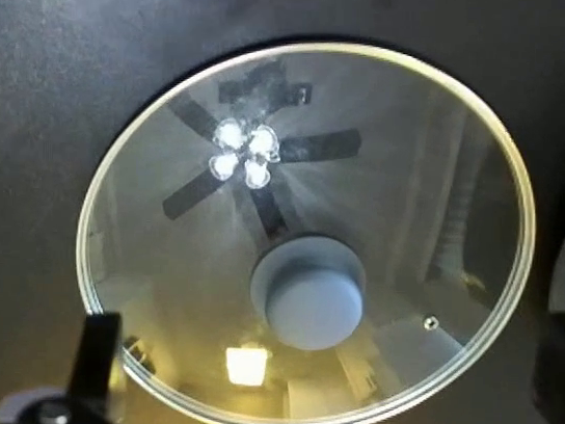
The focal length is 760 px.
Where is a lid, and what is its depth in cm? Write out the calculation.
Pixel: (307, 221)
Opposite edges: (77, 237), (533, 237)
Size in the image = 533 - 77 = 456 px
True size ~ 26.3 cm
Distance from the camera = focal length * true size / size in the image = 760 * 26.3 / 456 = 43.8 cm
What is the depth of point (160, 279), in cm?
45.8
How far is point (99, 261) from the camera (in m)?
0.453
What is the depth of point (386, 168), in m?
0.420
